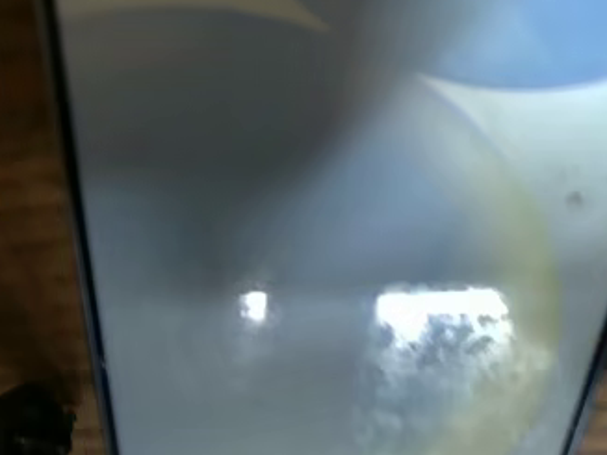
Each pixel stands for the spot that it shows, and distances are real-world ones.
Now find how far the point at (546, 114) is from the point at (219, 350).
About 6 cm.
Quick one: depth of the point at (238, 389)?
Looks like 10 cm.
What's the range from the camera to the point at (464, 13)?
Looks like 7 cm.
